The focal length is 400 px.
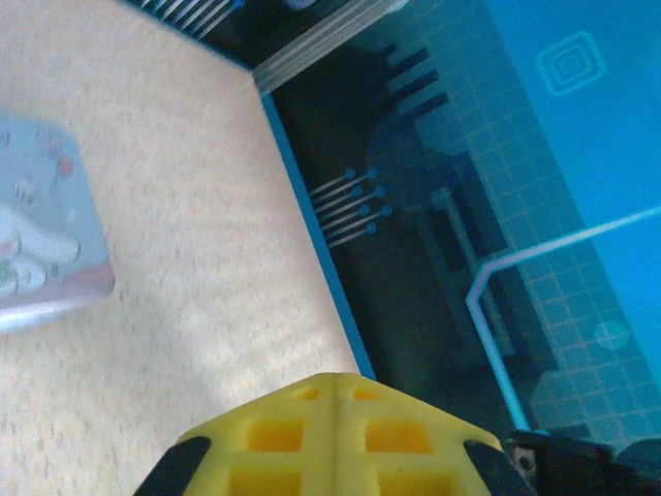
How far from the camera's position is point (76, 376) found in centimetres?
30.5

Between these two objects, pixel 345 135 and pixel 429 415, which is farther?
pixel 345 135

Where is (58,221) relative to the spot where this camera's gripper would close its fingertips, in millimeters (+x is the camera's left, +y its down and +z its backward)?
(178, -51, -165)

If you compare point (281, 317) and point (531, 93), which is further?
point (531, 93)

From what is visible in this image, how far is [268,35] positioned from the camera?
0.717 meters

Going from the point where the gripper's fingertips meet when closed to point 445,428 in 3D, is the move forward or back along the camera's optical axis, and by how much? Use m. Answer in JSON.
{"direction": "back", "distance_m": 0.027}

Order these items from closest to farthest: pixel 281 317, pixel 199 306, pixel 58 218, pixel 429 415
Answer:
1. pixel 429 415
2. pixel 58 218
3. pixel 199 306
4. pixel 281 317

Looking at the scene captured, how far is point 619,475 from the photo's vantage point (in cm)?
15.1

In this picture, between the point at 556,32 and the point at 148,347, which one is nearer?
the point at 148,347

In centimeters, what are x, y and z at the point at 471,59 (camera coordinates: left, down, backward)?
(-23.1, -30.8, -65.4)

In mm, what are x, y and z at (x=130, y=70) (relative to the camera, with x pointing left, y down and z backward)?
(241, -213, -480)

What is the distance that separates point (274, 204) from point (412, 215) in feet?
0.799

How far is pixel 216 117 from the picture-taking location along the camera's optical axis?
602 millimetres

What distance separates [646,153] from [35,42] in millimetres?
752

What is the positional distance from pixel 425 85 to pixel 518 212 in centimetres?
26.7

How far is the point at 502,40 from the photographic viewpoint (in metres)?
0.632

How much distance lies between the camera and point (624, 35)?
56.3 centimetres

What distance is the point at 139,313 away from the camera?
1.219 ft

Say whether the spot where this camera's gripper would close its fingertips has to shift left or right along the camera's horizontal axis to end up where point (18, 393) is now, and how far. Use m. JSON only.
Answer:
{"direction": "left", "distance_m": 0.213}

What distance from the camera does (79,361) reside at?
1.016ft

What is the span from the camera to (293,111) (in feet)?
2.633

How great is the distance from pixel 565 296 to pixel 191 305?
54.3cm

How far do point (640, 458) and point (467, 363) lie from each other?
0.485 meters

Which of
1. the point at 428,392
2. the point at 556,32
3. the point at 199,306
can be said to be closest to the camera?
the point at 199,306

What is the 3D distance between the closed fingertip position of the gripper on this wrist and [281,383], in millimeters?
438

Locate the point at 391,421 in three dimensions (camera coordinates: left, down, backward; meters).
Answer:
(-0.011, 0.030, -0.069)

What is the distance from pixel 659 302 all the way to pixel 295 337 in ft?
1.697
